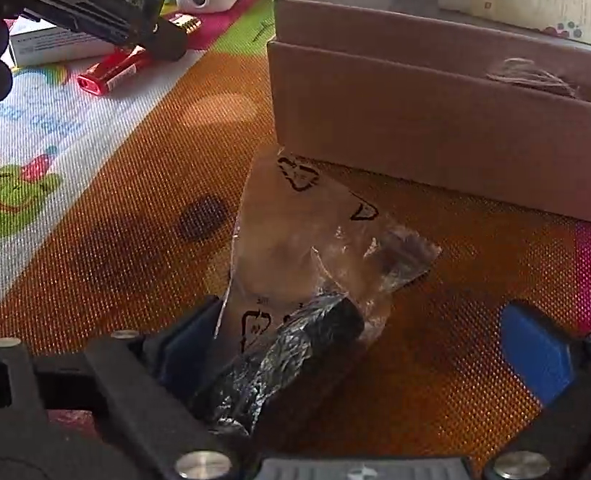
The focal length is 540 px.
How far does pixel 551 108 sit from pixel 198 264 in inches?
5.15

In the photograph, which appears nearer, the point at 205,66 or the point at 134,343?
the point at 134,343

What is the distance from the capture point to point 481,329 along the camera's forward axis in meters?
0.161

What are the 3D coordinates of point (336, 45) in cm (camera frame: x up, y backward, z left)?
(6.7, -17.8, -1.3)

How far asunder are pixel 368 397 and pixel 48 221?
144 millimetres

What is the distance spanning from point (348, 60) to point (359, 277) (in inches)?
2.92

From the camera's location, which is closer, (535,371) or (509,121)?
(535,371)

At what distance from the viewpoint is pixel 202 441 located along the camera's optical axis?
0.068 meters

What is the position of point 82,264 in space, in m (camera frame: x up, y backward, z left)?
(-0.010, -0.190, 0.080)

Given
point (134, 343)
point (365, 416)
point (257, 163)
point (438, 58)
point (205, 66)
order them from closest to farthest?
point (134, 343), point (365, 416), point (438, 58), point (257, 163), point (205, 66)

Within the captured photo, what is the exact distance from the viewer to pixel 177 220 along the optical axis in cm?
20.1

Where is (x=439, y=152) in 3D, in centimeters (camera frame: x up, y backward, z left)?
(3.2, -19.0, -5.2)

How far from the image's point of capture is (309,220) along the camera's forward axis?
19.7 cm

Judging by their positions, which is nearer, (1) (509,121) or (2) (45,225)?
(1) (509,121)

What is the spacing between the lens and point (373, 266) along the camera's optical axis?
18.1cm

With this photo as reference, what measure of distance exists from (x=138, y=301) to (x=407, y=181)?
11.1 cm

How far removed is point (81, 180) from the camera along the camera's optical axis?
222 mm

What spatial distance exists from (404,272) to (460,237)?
26 millimetres

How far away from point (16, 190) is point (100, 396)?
172 mm

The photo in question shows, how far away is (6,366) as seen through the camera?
8.0 centimetres

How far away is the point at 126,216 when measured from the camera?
0.673 feet

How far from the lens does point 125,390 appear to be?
79 millimetres

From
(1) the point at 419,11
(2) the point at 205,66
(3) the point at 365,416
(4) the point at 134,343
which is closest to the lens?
(4) the point at 134,343
